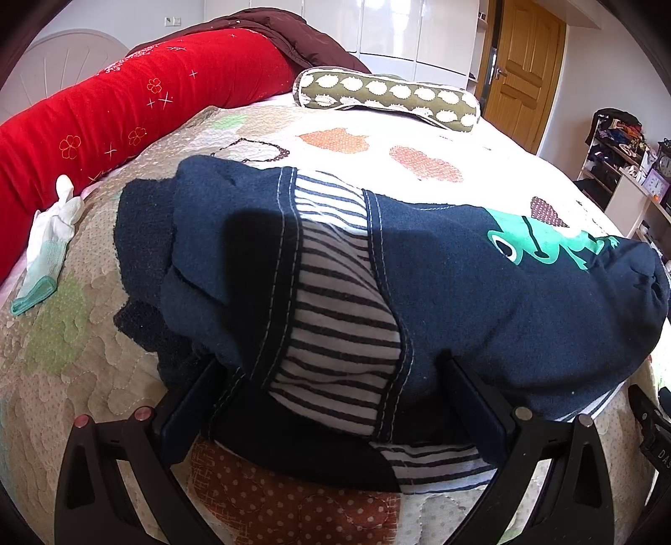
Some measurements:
Farther one, the point at 384,494 or the point at 361,193? point at 361,193
Camera-to-point at 471,261 range? Use m. Just the number. 0.119
What's the z-distance of the point at 530,245 from the camera? Use m. Just the number. 0.157
From this vantage point, how far off is the point at 276,376? Use m. Just the number. 0.082
what is distance of the point at 215,290 to the camera
Use m. Just the number. 0.080
